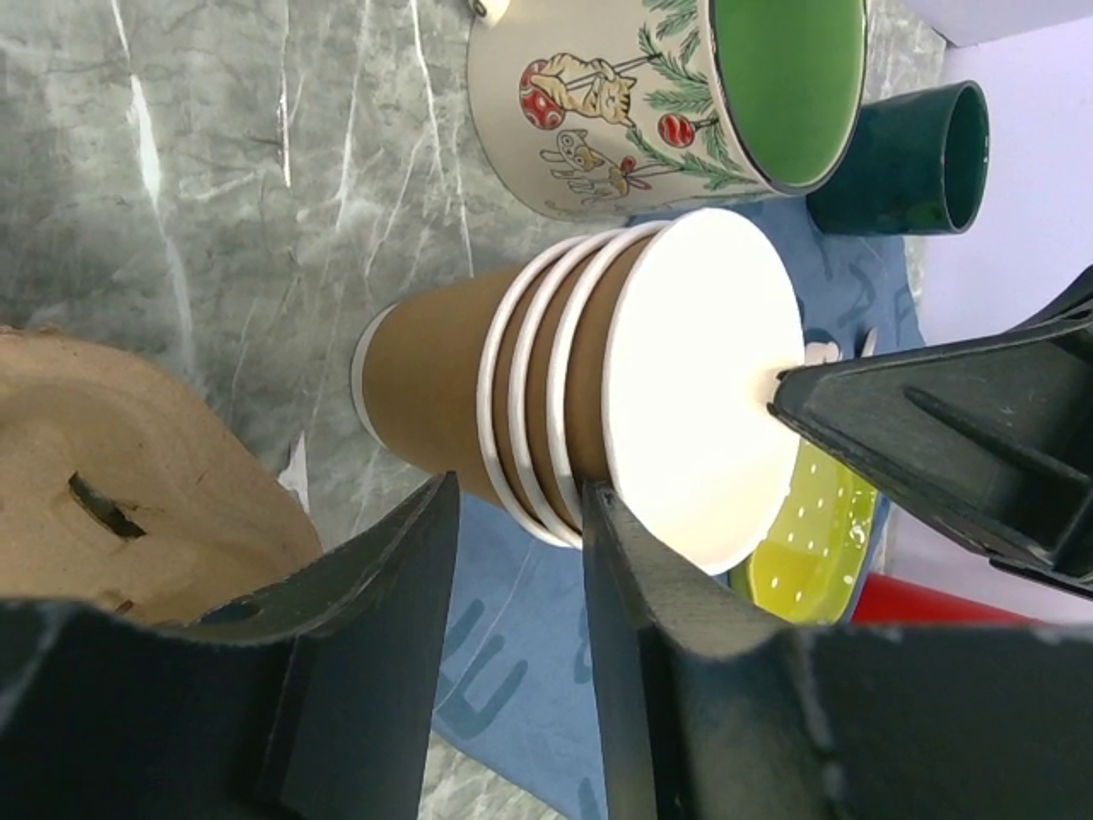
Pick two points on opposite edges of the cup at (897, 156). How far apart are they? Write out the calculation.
Real size ≈ 8.1 cm
Edges: (897, 96), (897, 233)
Size in the image = 233 - 96 = 137 px
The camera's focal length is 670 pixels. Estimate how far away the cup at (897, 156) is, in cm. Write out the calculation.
Depth = focal length * real size / size in the image = 670 * 8.1 / 137 = 39.6 cm
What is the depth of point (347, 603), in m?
0.08
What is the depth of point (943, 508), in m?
0.17
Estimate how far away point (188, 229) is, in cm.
19.7
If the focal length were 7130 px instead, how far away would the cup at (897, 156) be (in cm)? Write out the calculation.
Depth = focal length * real size / size in the image = 7130 * 8.1 / 137 = 421.6 cm
